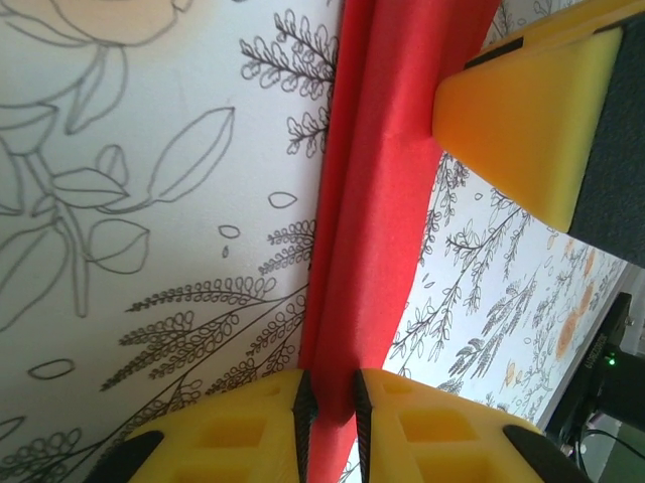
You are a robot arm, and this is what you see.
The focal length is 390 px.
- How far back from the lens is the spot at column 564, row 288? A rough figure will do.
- 253 mm.
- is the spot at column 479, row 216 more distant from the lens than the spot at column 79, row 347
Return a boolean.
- True
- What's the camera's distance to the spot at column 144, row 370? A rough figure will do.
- 69 mm.
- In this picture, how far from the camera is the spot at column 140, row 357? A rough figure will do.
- 68 mm.
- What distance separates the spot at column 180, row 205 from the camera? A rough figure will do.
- 66 mm.
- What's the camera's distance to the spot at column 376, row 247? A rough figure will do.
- 91 mm.
